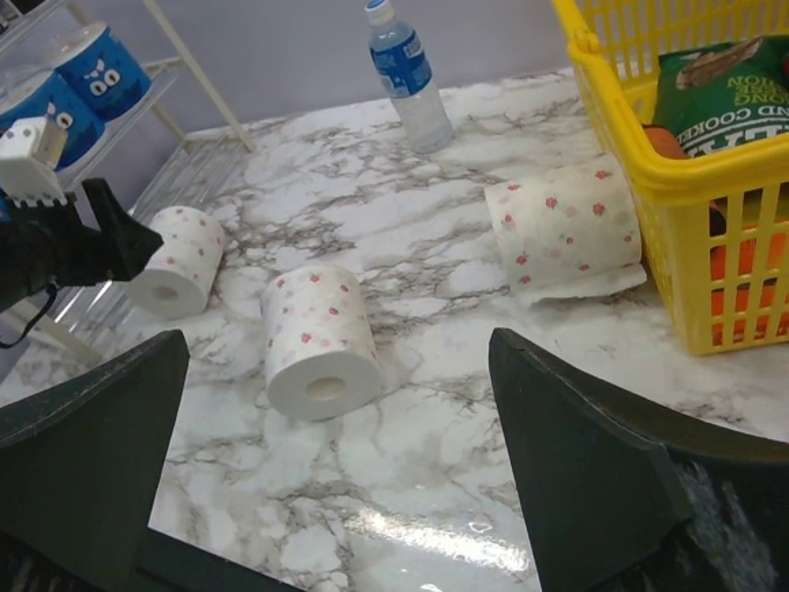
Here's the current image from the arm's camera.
If the white red-dotted paper towel roll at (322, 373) were pushed toward the left edge of the photo, would it get horizontally farther from the green packet at (724, 96)?
yes
Using column numbers that increase to the right, is the column of the white red-dotted paper towel roll the bigger number compared with the green packet at (724, 96)?
no
